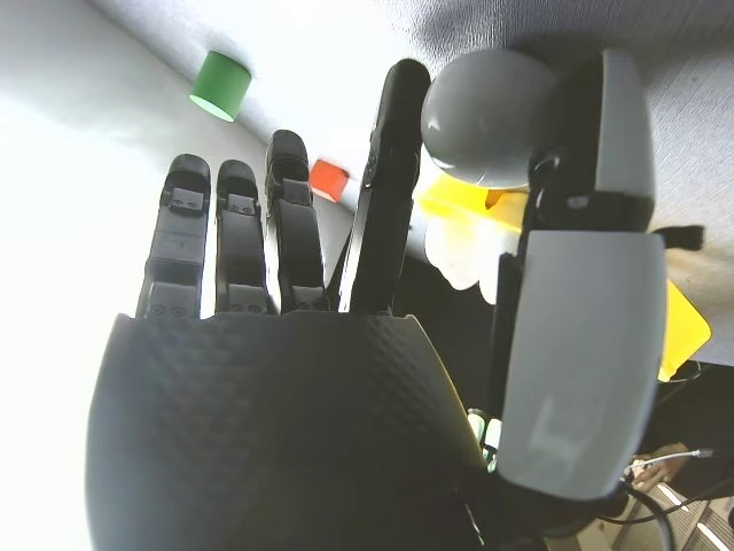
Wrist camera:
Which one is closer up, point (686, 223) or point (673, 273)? In the comparison between point (686, 223) and point (673, 273), the closer to the camera is point (686, 223).
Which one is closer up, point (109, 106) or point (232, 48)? In the comparison between point (109, 106) and point (232, 48), the closer to the camera is point (232, 48).
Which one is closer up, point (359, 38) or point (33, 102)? In the comparison between point (359, 38) and point (33, 102), the closer to the camera is point (359, 38).
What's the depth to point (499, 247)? The picture puts point (499, 247) at a depth of 22.9 cm.
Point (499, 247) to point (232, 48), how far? Measured point to point, point (499, 247) and point (232, 48) are 20.4 cm apart.
